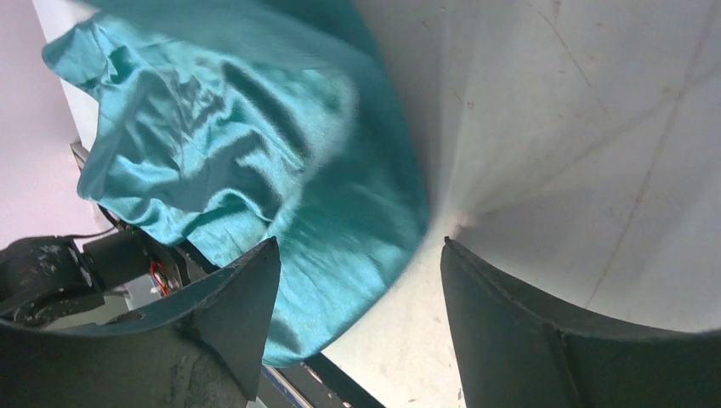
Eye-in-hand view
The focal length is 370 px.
### What depth does the camera see the point at x=387, y=331 at? Tell me briefly.
7.8 in from the camera.

### What distance is the point at x=492, y=236 from the camera at? Tell me briefly.
The point at x=492, y=236 sits about 5.3 in away.

### Which is the more distant of the point at x=388, y=125 and the point at x=606, y=248? Tell me briefly.
The point at x=388, y=125, it's more distant.

### What is the Euclidean distance between the point at x=492, y=236 and the point at x=606, y=248? Tell me briefly.
I'd say 1.4 in.

### What depth does the camera see the point at x=683, y=325 at? Tell me briefly.
4.1 in, roughly.

